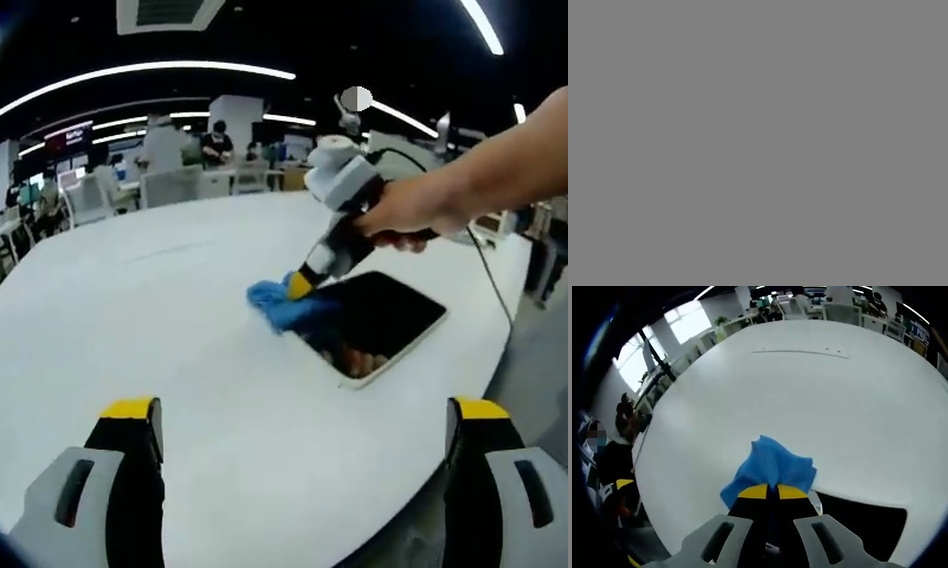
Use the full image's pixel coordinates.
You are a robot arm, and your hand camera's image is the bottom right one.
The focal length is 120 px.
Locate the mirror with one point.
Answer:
[860, 520]

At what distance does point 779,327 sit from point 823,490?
746 millimetres

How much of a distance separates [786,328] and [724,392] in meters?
0.514

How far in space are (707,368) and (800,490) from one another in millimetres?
498

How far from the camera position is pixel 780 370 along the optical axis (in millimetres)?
250

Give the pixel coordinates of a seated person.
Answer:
(608, 456)

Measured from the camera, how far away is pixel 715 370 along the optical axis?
0.359 meters

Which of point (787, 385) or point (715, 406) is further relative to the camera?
point (715, 406)

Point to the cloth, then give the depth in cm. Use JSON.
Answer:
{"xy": [772, 467], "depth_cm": 11.8}

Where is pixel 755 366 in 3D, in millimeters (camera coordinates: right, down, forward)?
(-29, -165, 290)

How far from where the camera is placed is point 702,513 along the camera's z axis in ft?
0.434

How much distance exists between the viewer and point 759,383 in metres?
0.243

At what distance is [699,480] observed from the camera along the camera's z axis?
0.531 feet

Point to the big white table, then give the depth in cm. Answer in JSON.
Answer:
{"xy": [807, 386], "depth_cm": 20.4}

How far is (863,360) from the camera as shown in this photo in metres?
0.212

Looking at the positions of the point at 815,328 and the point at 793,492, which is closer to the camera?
the point at 793,492

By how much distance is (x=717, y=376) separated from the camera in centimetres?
32.5

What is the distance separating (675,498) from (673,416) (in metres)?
0.241

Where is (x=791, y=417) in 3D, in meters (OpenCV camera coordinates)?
(0.036, -0.019, 0.178)

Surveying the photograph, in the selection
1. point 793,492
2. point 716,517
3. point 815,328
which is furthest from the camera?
point 815,328

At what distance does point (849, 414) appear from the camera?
15.3 cm
